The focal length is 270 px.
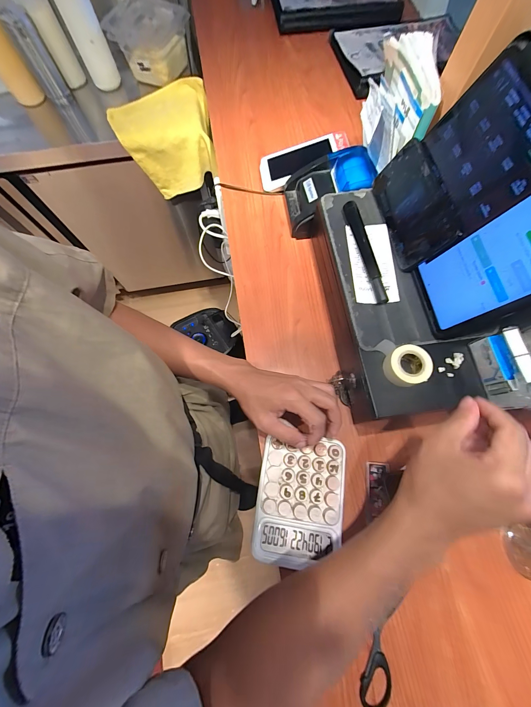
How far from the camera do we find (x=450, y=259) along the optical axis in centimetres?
31.5

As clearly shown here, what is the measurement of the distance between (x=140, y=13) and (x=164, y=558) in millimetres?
1174

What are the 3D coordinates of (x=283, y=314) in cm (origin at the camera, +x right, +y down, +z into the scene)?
(3.1, -6.7, 45.0)

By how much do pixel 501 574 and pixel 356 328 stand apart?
359 millimetres

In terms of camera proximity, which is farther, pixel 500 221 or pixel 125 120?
pixel 125 120

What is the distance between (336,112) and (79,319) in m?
0.709

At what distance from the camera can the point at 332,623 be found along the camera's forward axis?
207 mm

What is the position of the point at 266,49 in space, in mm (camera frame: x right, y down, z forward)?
(1, -765, 668)

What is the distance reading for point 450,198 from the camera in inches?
12.36

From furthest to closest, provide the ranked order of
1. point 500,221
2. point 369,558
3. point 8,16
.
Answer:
point 8,16 > point 500,221 > point 369,558

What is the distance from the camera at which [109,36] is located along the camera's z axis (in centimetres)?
65.5

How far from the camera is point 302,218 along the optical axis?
18.40 inches

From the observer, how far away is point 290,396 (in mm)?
312

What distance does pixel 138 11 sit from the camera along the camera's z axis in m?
0.687

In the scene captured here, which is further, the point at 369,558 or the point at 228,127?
the point at 228,127

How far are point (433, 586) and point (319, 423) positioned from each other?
257 millimetres

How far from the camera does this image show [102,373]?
0.777 ft

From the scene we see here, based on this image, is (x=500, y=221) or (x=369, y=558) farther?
(x=500, y=221)

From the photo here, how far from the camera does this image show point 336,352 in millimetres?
430

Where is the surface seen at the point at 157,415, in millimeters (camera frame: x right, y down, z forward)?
(-111, 63, 274)

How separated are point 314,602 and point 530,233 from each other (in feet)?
1.251

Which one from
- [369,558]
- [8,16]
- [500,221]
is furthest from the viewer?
[8,16]

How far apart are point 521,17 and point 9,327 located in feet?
1.715
